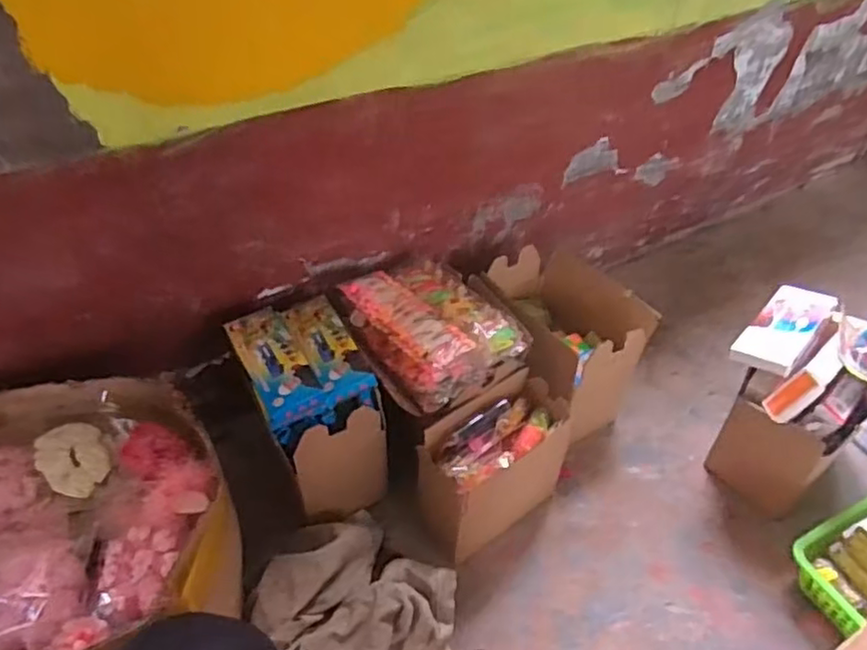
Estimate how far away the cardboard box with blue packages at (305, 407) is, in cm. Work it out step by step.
Opposite edges: (269, 307), (361, 510)
Physical size ≈ 30.6 cm
Size in the image = sqrt((361 - 269)^2 + (510 - 307)^2) = 223 px
Focal length ≈ 650 px
Distance from the camera = focal length * physical size / size in the image = 650 * 30.6 / 223 = 89.2 cm
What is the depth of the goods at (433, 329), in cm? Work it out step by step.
Opposite edges: (371, 272), (476, 395)
Physical size ≈ 23.0 cm
Size in the image = sqrt((476 - 371)^2 + (395 - 272)^2) = 162 px
Distance from the camera = focal length * physical size / size in the image = 650 * 23.0 / 162 = 92.3 cm
